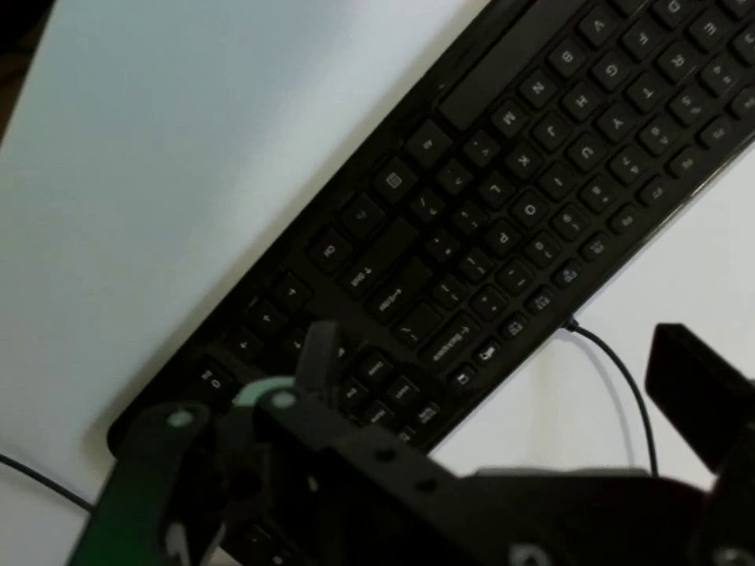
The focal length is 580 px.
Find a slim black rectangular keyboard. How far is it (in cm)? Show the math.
Position in the image: (592, 101)
Edges: (389, 114), (576, 308)
Size in pixels = sqrt((576 - 389)^2 + (308 - 114)^2) = 269 px
Physical size ≈ 13.6 cm
Depth = focal length * physical size / size in pixels = 580 * 13.6 / 269 = 29.3 cm
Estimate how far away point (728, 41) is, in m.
0.268
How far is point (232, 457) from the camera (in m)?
0.111
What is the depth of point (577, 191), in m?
0.283
